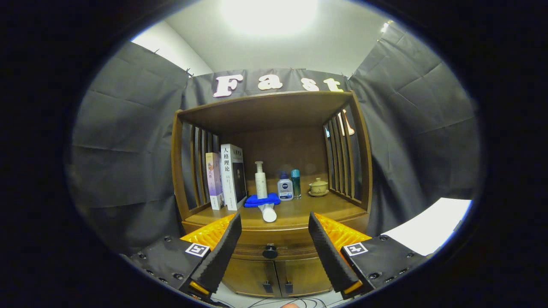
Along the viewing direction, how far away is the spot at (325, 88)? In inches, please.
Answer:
Depth: 52.1 inches.
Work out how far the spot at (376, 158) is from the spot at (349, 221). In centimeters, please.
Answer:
Roughly 89.4 centimeters in a straight line.
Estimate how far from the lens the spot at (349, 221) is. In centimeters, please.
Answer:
29.6 centimeters, roughly.
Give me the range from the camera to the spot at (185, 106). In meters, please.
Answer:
That's 1.007 meters.
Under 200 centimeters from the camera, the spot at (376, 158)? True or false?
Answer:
true
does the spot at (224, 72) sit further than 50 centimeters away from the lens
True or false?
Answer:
true
